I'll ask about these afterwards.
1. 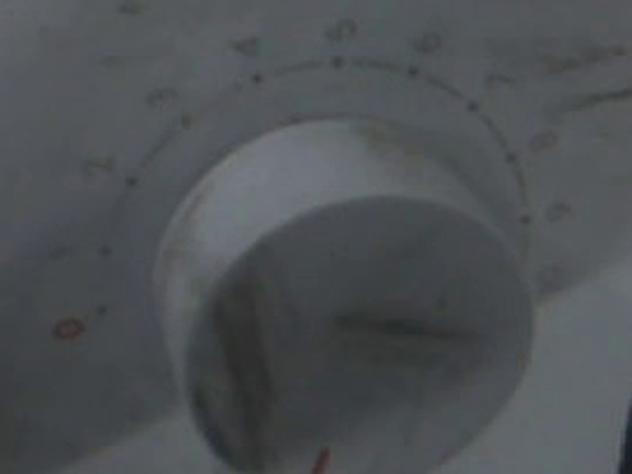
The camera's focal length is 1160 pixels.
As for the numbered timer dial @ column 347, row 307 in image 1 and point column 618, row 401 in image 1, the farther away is point column 618, row 401 in image 1.
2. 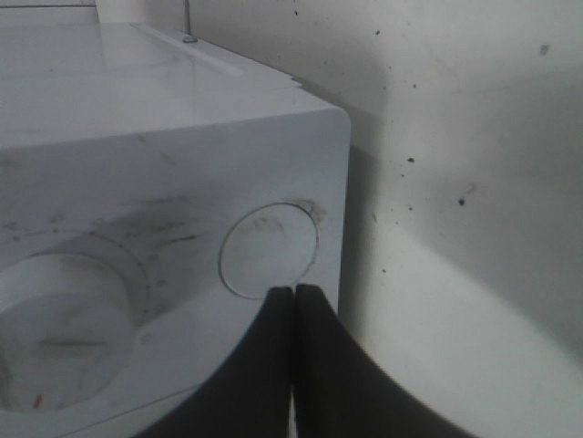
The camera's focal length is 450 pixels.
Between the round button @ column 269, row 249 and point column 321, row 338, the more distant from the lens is the round button @ column 269, row 249.
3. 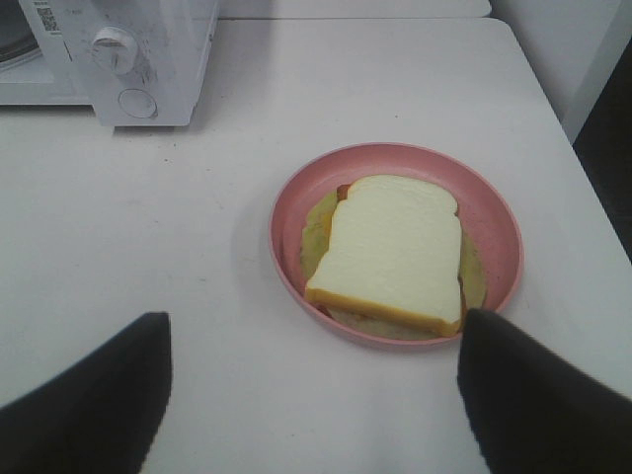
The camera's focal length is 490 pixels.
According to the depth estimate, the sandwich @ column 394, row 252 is 14.7 in from the camera.
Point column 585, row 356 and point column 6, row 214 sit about 20.1 in from each other.
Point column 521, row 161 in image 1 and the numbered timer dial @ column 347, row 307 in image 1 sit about 1.2 in from each other.
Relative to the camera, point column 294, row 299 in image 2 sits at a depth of 4.2 in.
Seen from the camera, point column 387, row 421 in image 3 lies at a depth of 13.5 in.
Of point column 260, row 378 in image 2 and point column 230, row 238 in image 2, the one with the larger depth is point column 230, row 238 in image 2.
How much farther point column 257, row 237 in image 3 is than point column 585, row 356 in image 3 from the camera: 2.8 in.
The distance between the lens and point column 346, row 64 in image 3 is 24.5 in.
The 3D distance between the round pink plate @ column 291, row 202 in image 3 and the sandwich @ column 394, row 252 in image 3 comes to 4.7 in.
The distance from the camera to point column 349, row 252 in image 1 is 4.5 in.
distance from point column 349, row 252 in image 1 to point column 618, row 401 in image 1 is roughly 2.2 in
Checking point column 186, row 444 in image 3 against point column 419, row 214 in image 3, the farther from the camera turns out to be point column 419, row 214 in image 3.
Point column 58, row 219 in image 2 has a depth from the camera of 4.6 in.
